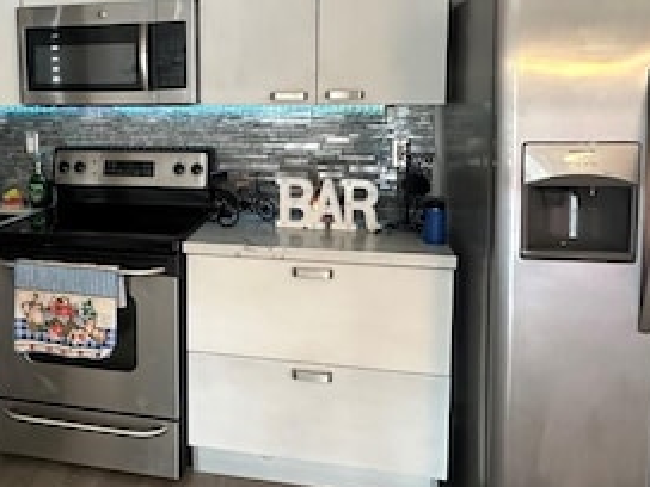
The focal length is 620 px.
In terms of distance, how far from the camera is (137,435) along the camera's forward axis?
2.37 metres

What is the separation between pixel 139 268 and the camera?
2235 millimetres

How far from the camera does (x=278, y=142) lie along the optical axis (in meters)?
2.73

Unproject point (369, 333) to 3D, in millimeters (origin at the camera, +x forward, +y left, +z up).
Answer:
(2322, -117, -292)

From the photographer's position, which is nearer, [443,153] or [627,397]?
[627,397]

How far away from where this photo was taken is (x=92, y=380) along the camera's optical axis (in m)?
2.34

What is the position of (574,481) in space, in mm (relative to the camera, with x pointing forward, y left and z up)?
(2119, -666, -654)

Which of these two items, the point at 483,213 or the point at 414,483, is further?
the point at 414,483

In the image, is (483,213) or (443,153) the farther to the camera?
(443,153)

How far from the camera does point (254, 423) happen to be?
2413mm

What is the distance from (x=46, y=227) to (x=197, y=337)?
755mm

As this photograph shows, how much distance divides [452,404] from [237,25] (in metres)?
1.67

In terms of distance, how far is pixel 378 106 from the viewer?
8.72 ft

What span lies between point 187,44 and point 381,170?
976mm

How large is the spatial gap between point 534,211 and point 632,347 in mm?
451

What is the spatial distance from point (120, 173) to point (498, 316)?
1.65 m

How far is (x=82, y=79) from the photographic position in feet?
7.86

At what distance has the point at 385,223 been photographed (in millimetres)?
2739

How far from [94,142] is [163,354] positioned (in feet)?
3.62

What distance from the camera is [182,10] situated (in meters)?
2.32

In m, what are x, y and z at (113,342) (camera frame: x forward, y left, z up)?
(2.28, 0.80, -0.36)
